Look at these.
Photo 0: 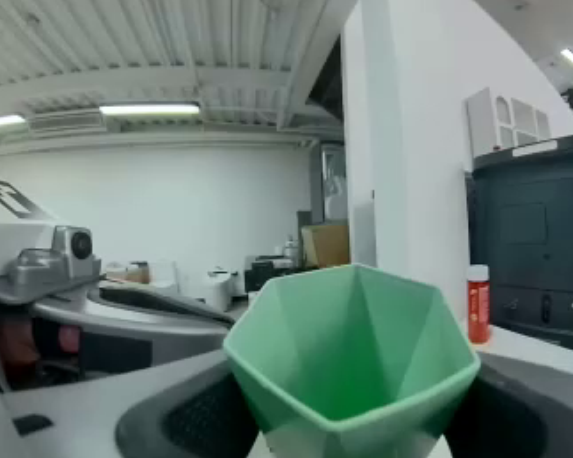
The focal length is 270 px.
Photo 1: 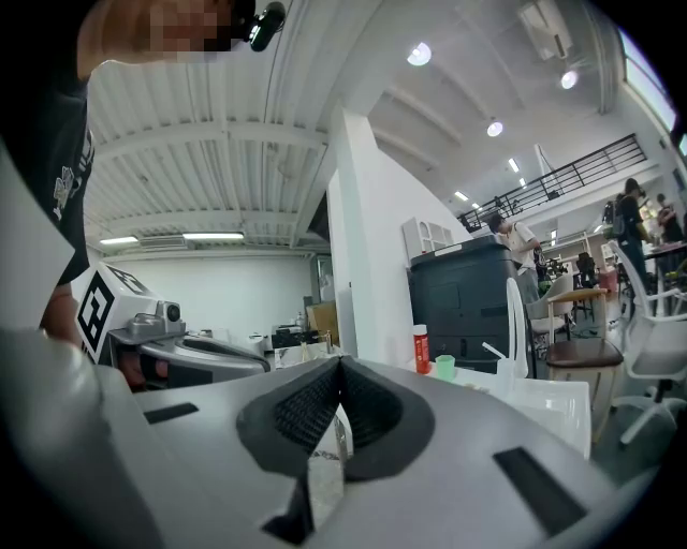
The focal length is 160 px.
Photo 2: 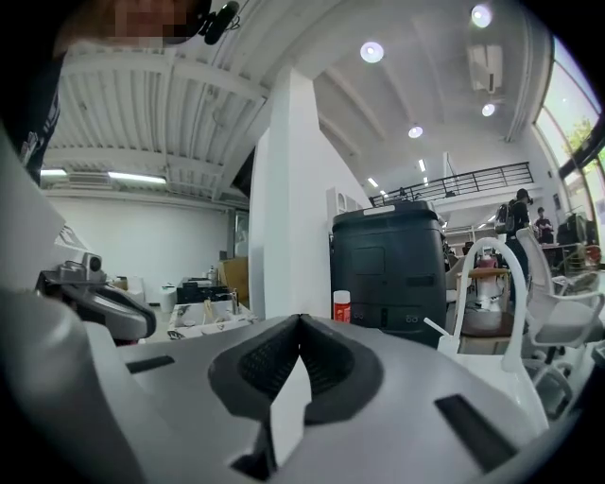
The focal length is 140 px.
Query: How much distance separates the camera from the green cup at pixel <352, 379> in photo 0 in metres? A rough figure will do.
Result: 0.1m
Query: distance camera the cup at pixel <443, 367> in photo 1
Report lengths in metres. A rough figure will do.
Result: 0.5m
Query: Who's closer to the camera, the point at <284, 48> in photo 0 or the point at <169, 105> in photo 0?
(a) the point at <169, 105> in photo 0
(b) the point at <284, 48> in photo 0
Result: b
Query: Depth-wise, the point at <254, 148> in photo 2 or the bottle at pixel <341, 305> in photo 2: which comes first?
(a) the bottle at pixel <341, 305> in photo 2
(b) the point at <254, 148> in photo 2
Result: a
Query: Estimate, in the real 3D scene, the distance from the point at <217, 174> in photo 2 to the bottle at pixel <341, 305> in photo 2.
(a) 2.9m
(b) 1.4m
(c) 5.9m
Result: a
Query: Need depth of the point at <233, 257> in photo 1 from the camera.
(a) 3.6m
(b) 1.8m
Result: a
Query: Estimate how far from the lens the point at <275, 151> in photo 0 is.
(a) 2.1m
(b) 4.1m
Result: b
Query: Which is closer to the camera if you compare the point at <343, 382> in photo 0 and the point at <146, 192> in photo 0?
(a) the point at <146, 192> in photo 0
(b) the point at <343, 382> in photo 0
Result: b
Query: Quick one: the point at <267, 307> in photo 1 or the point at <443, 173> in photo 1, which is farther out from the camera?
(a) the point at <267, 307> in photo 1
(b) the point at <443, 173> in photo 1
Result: b
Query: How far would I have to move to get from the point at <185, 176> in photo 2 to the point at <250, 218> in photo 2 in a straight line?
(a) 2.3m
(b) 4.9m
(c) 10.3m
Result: a
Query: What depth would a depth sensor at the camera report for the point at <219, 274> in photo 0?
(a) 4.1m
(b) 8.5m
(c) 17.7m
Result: a
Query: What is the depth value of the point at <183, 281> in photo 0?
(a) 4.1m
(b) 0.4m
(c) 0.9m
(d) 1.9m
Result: a
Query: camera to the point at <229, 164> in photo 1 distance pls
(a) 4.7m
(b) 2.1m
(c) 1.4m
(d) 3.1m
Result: c
